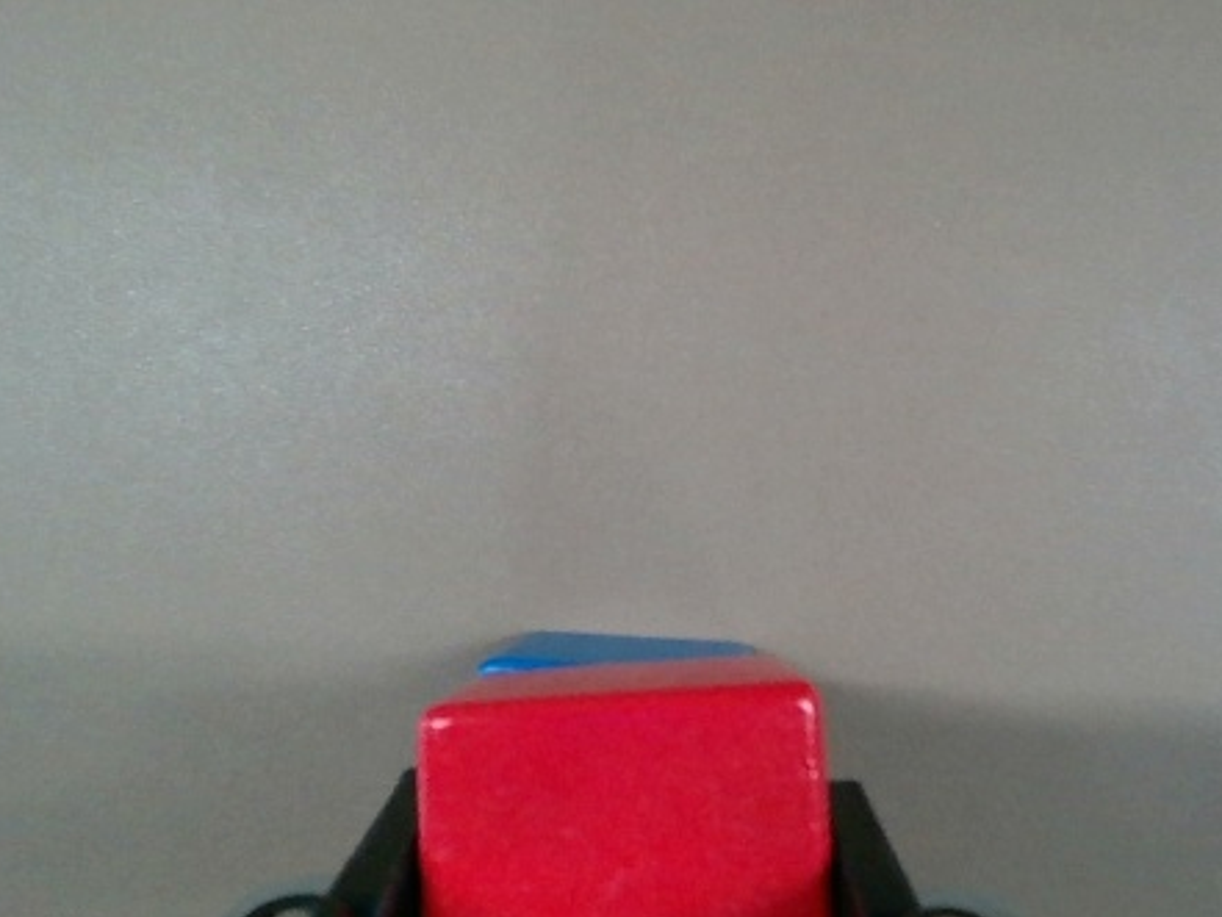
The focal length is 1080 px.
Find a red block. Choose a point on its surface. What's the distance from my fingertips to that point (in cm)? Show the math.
Where the fingertips would meet: pixel (645, 835), depth: about 16.4 cm
Red block: pixel (627, 821), depth: about 13.4 cm
Ahead = object depth - fingertip depth = 13.4 - 16.4 = -3.0 cm
Right of the fingertips: about 0.0 cm
Down from the fingertips: about -1.3 cm
Straight-line distance = sqrt(ahead^2 + right^2 + down^2) = sqrt((-3.0)^2 + 0.0^2 + (-1.3)^2) = 3.3 cm
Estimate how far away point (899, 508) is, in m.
0.229
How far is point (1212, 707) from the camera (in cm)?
22.7
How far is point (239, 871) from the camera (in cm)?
22.4
